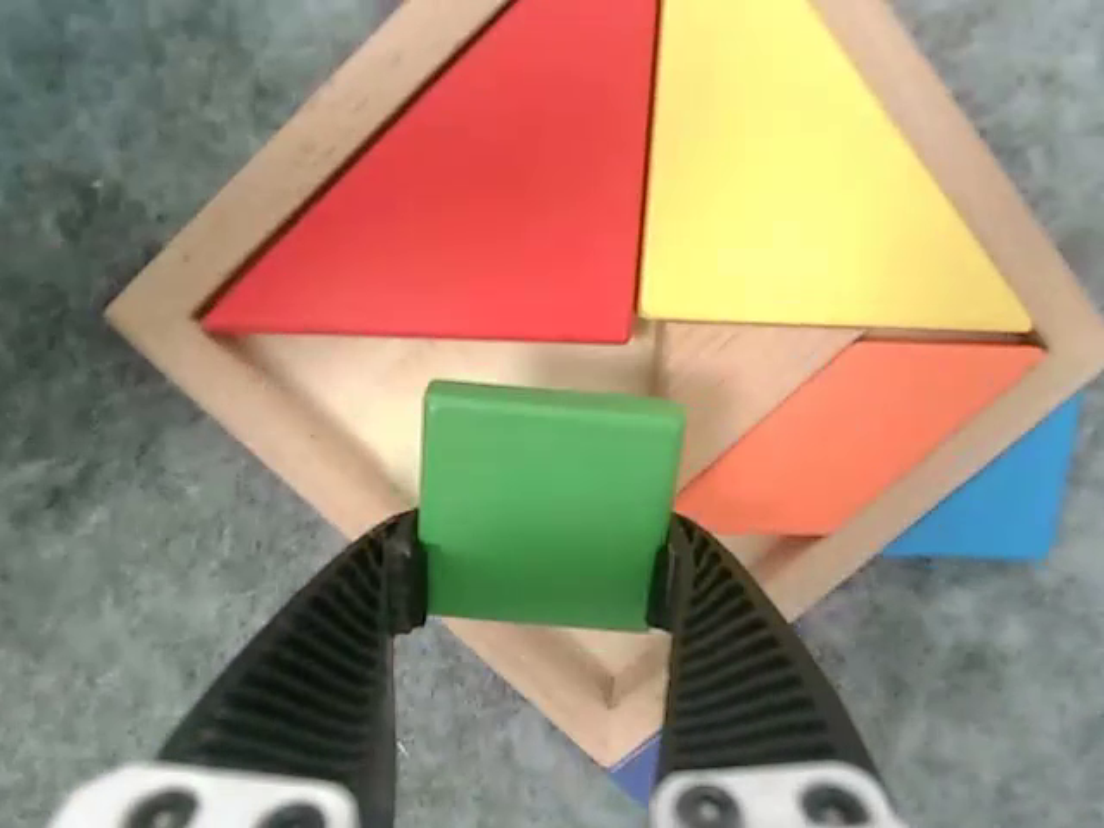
[request] Does a push to the right in the image carry the smaller orange triangle seen at <871, 414> away from or toward the green square?
[reply] away from
[request] Reading the image from right to left, which do you come to first, the smaller orange triangle seen at <871, 414> or the red triangle seen at <485, 223>?
[reply] the smaller orange triangle
[request] Turn the picture a quarter turn clockwise: would the large yellow triangle seen at <799, 214> be above or below the red triangle seen at <485, 223>?
[reply] below
[request] If this photo were rotated a quarter turn clockwise, would the large yellow triangle seen at <799, 214> end up above or below the green square?
[reply] below
